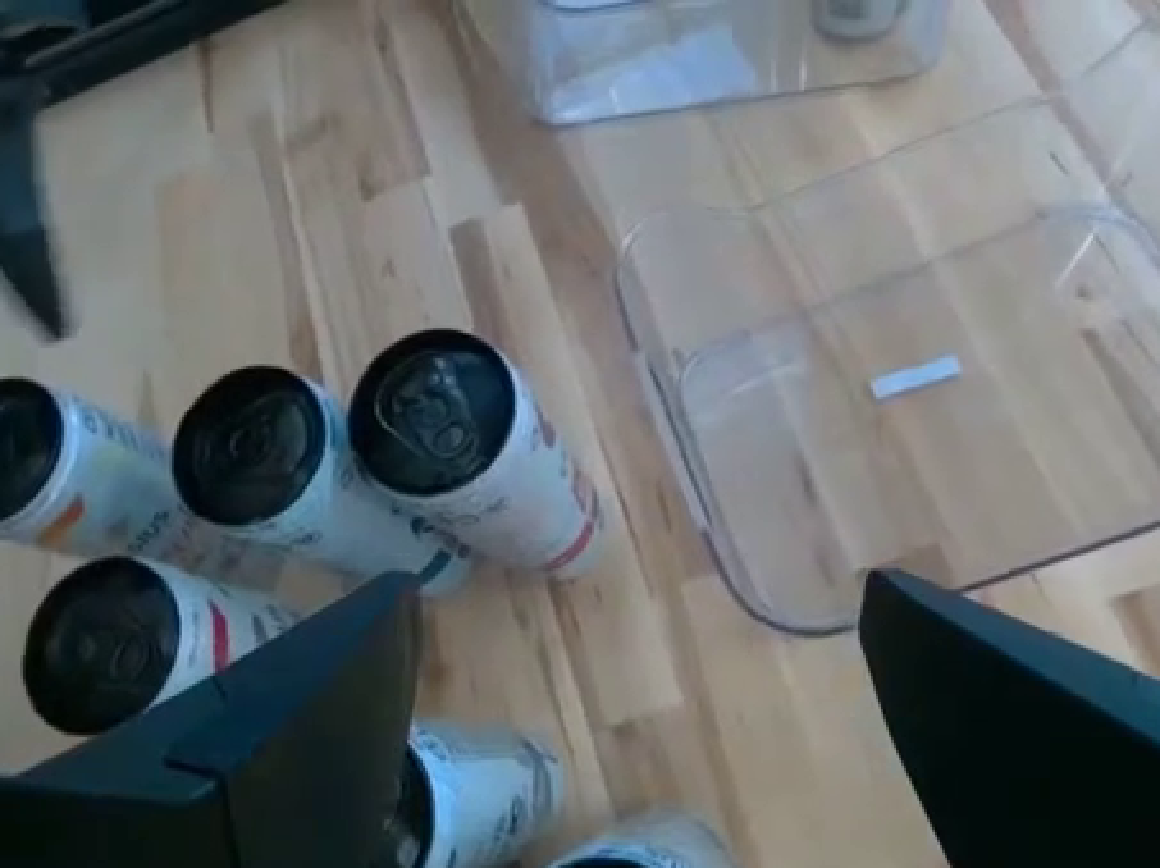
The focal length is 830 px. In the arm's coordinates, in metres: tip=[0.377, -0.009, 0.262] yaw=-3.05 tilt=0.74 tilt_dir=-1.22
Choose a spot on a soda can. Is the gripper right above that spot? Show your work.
Soda can: at (265, 472)
Where the gripper would land: (743, 713)
Error right in the image ≈ -0.137 m
Error up in the image ≈ 0.066 m
Image right, in the arm's axes = (cos(yaw), sin(yaw)) = (cos(-3.05), sin(-3.05)) = (-0.996, -0.091)
Image up, in the arm's axes = (-sin(yaw), cos(yaw)) = (0.091, -0.996)
Move = error right × image right + error up × image up = -0.137 × (-0.996, -0.091) + 0.066 × (0.091, -0.996) = (0.142, -0.053) m
Target = tip + move = (0.377, -0.009) + (0.142, -0.053) = (0.519, -0.062) m
Length of the move = √(0.142² + (-0.053)²) = 0.152 m
Lined up (within 0.02 m)? 0.152 ≥ 0.02, so no
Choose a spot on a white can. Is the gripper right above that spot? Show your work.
White can: at (49, 474)
Where the gripper would land: (743, 713)
Error right in the image ≈ -0.218 m
Error up in the image ≈ 0.071 m
Image right, in the arm's axes = (cos(yaw), sin(yaw)) = (cos(-3.05), sin(-3.05)) = (-0.996, -0.091)
Image up, in the arm's axes = (-sin(yaw), cos(yaw)) = (0.091, -0.996)
Move = error right × image right + error up × image up = -0.218 × (-0.996, -0.091) + 0.071 × (0.091, -0.996) = (0.224, -0.051) m
Target = tip + move = (0.377, -0.009) + (0.224, -0.051) = (0.601, -0.060) m
Length of the move = √(0.224² + (-0.051)²) = 0.230 m
Lined up (within 0.02 m)? 0.230 ≥ 0.02, so no
